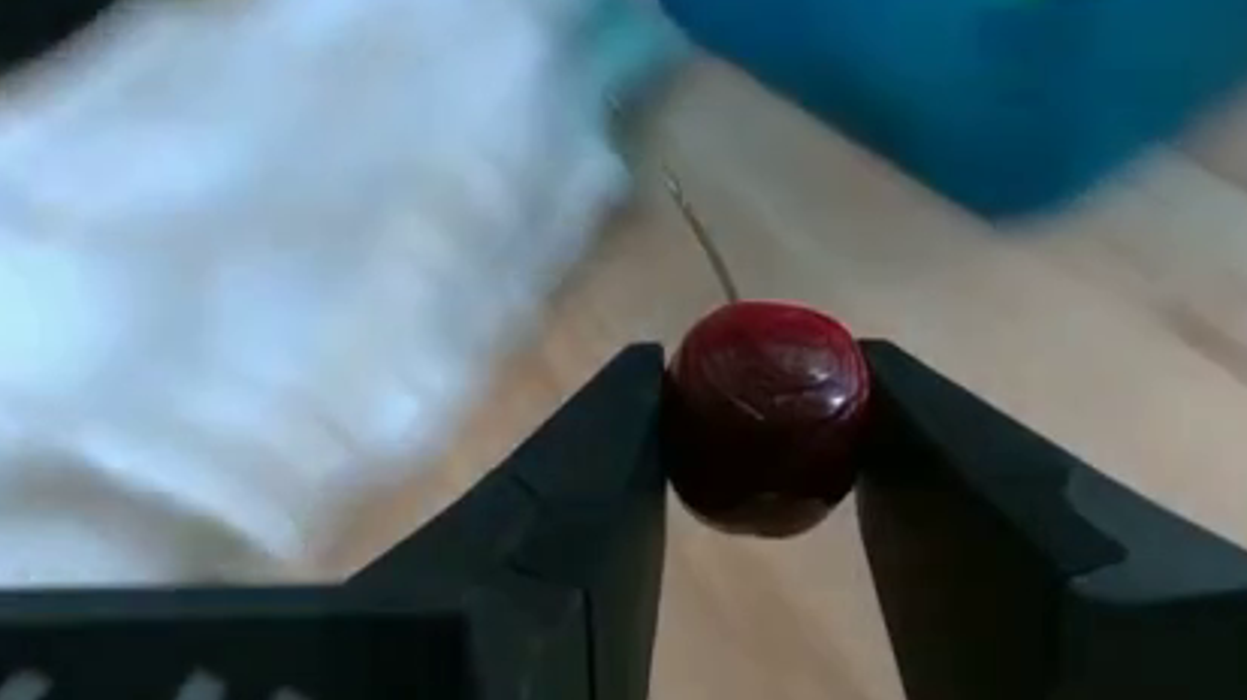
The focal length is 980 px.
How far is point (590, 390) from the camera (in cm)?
9.2
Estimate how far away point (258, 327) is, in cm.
19.8
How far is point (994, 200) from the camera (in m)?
0.22
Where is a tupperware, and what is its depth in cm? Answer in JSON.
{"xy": [1055, 95], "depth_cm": 19.4}
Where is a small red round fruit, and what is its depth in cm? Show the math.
Position in the image: (768, 411)
Edge pixels: (672, 361), (871, 374)
Apparent size = √((871 - 672)² + (374 - 361)²) = 199 px
True size ≈ 1.9 cm
Distance = focal length · true size / apparent size = 980 · 1.9 / 199 = 9.4 cm
